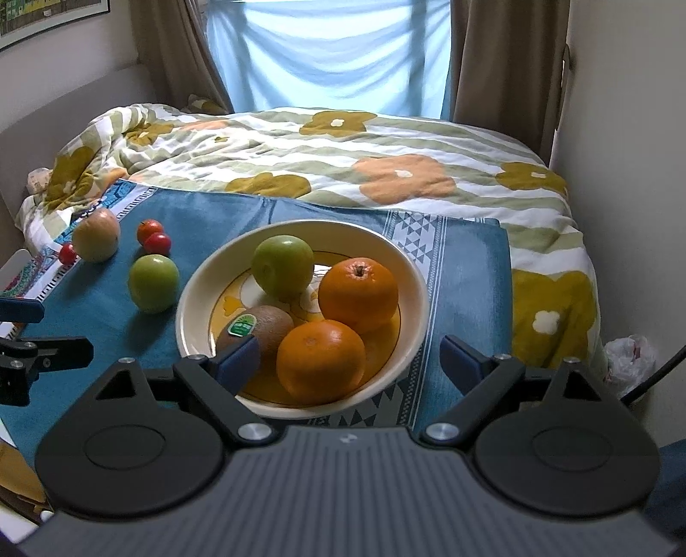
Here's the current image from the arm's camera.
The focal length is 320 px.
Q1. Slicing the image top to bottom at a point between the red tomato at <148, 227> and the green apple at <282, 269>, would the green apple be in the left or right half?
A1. right

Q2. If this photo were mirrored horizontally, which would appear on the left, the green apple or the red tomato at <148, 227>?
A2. the green apple

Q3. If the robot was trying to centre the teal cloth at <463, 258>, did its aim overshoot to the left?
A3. yes

